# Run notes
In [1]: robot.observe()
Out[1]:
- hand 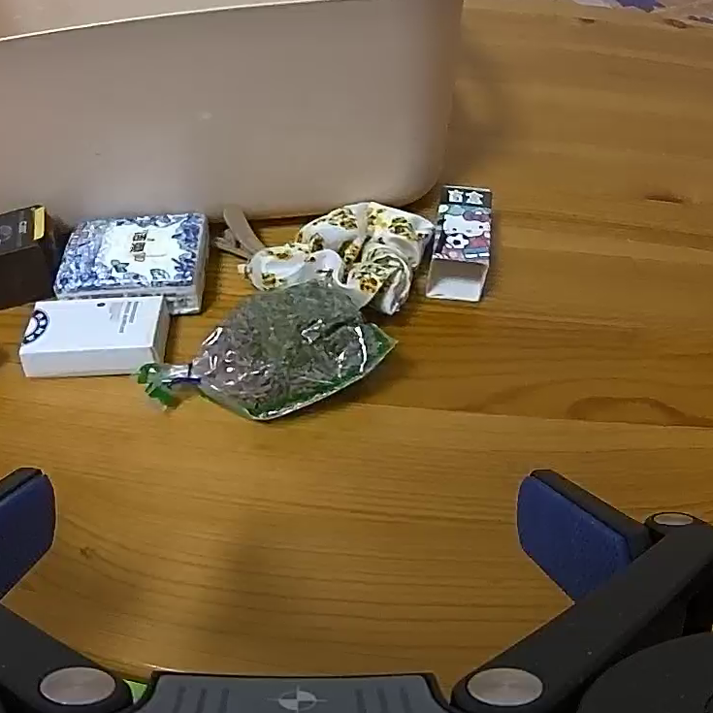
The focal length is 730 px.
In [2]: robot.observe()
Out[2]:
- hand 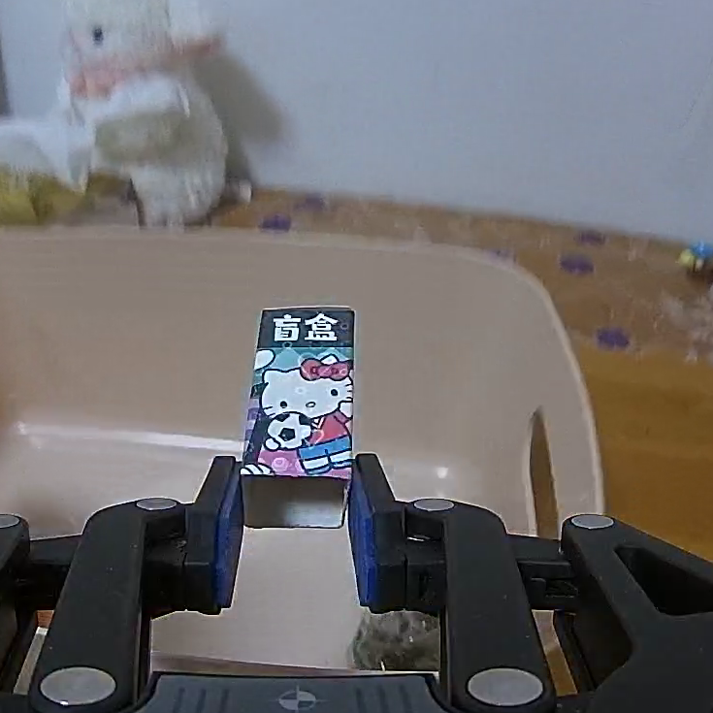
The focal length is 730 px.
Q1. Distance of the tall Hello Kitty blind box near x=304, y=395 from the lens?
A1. The tall Hello Kitty blind box near x=304, y=395 lies at roughly 148 mm from the camera.

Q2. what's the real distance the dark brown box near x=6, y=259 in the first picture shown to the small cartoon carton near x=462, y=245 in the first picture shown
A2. The Euclidean distance from the dark brown box near x=6, y=259 in the first picture shown to the small cartoon carton near x=462, y=245 in the first picture shown measures 200 mm.

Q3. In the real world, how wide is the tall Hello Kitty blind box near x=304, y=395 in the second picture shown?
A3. Edge to edge, the tall Hello Kitty blind box near x=304, y=395 in the second picture shown spans 21 mm.

